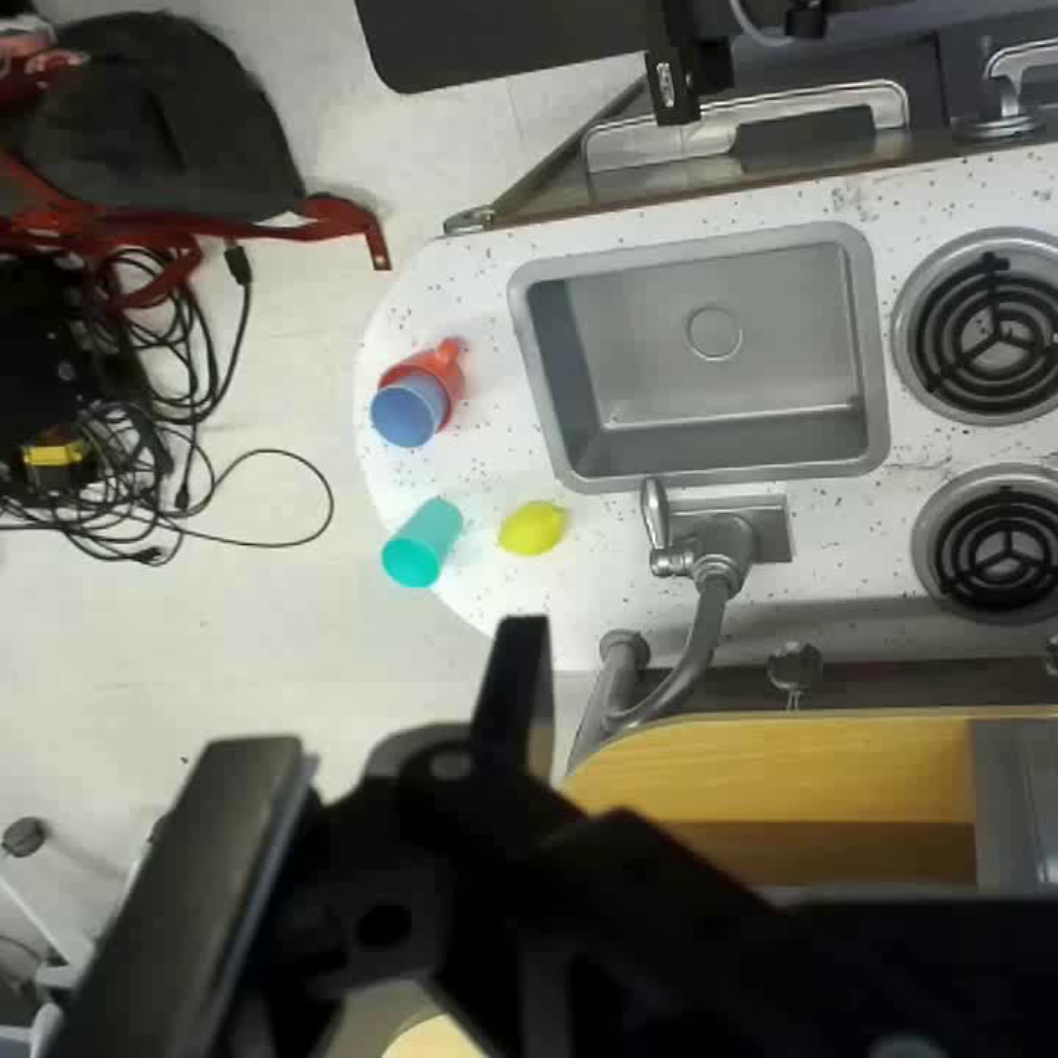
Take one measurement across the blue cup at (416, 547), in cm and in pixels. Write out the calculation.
Actual span ≈ 7.5 cm
Endpoints: (399, 583), (441, 499)
Span in the image = √((441 - 399)² + (583 - 499)²) = 94 px
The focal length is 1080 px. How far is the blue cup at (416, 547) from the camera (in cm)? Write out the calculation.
Distance from the camera = focal length · actual span / span in the image = 1080 · 7.5 / 94 = 86.2 cm
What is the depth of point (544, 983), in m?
0.096
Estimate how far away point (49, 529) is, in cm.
171.0
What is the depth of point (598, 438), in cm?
84.0
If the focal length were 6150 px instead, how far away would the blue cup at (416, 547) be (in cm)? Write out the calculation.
Distance from the camera = focal length · actual span / span in the image = 6150 · 7.5 / 94 = 490.7 cm
